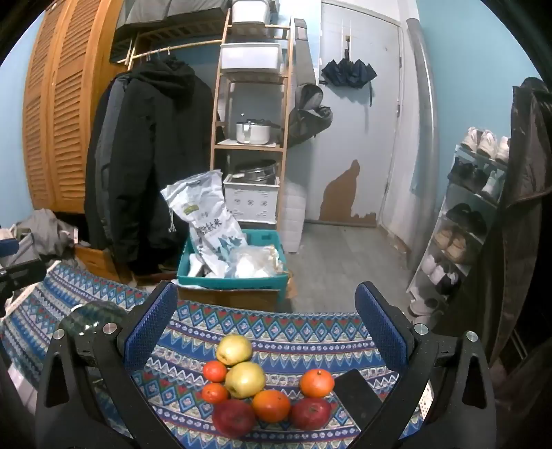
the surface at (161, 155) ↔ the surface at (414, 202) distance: 65.6 inches
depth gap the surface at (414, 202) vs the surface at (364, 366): 39.9 inches
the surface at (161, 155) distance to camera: 24.9 inches
